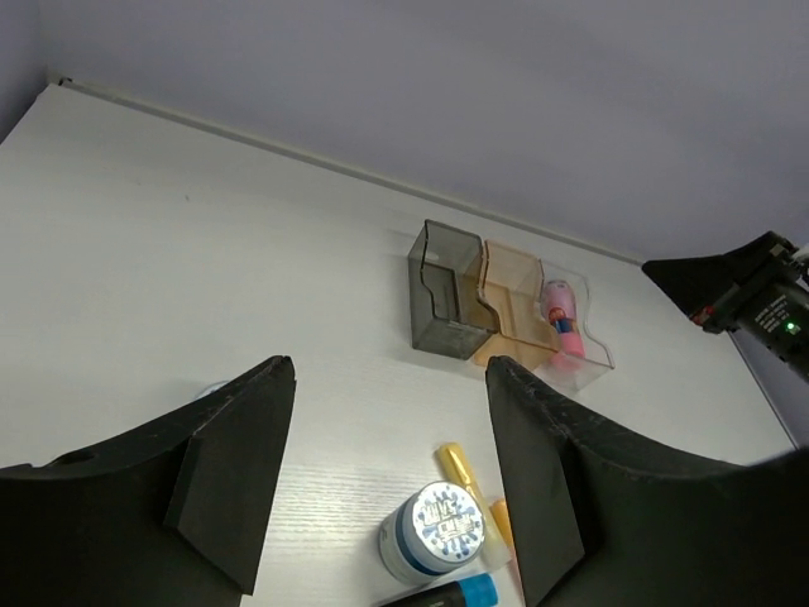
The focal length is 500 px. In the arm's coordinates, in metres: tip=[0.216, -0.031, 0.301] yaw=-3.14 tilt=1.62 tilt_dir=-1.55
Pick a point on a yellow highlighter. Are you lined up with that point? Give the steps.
Yellow highlighter: at (450, 455)
Spot straight below the gripper: (240, 587)
Offset right in the picture ~ 0.170 m
Offset up in the picture ~ 0.128 m
Picture right, in the arm's axes = (cos(yaw), sin(yaw)) = (cos(-3.14), sin(-3.14)) = (-1.000, -0.002)
Picture up, in the arm's axes = (-sin(yaw), cos(yaw)) = (0.002, -1.000)
Move = offset right * picture right + offset up * picture up = 0.170 * (-1.000, -0.002) + 0.128 * (0.002, -1.000) = (-0.170, -0.128) m
Target = tip + move = (0.216, -0.031) + (-0.170, -0.128) = (0.046, -0.159) m
Length of the move = sqrt((-0.170)**2 + (-0.128)**2) = 0.213 m
Lined up (within 0.02 m)? 0.213 >= 0.02, so no
